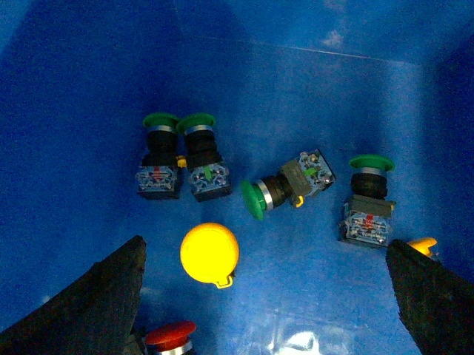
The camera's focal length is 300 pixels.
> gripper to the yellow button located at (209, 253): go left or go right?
left
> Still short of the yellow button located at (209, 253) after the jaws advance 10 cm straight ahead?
No
